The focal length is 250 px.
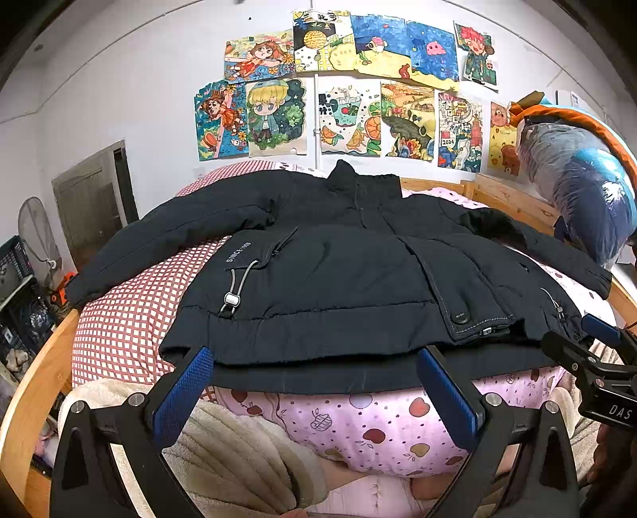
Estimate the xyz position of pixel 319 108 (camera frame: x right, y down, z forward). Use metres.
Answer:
(0.021, -0.686, 0.840)

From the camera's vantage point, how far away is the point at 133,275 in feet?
0.728

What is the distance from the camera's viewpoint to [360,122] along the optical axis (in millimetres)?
864

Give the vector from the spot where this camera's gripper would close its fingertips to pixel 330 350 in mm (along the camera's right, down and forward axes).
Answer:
(10, 10, 13)

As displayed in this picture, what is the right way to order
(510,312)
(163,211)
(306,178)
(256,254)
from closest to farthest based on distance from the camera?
1. (510,312)
2. (256,254)
3. (163,211)
4. (306,178)

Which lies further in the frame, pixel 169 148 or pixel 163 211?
pixel 169 148

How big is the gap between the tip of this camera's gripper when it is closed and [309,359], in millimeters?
19

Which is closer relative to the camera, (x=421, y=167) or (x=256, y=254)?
(x=256, y=254)

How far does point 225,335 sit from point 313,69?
1.055m

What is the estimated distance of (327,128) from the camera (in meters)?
0.884

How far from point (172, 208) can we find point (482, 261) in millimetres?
398

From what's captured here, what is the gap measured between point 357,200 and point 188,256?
1.531 feet

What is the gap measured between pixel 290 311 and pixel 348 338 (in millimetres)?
42

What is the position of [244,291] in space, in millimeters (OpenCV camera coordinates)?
(-50, 11, 170)

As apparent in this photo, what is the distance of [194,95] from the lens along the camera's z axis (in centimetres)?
78.2

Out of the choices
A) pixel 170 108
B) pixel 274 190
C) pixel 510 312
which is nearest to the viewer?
pixel 510 312

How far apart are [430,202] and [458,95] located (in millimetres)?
712

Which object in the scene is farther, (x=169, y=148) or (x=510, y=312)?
(x=169, y=148)

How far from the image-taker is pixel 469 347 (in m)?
0.162

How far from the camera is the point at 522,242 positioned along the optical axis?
0.376 metres

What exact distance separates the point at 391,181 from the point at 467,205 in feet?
0.839

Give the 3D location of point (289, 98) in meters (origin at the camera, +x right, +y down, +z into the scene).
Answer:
(-0.104, -0.731, 0.814)

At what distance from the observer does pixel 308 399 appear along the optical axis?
16.6 centimetres

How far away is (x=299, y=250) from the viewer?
0.204m

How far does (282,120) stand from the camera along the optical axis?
868mm

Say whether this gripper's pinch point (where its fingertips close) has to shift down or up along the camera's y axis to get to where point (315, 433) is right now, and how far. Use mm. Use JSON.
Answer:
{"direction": "down", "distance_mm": 91}

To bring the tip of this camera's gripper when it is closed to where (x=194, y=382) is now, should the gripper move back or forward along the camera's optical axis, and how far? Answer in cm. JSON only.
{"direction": "back", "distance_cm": 4.4}
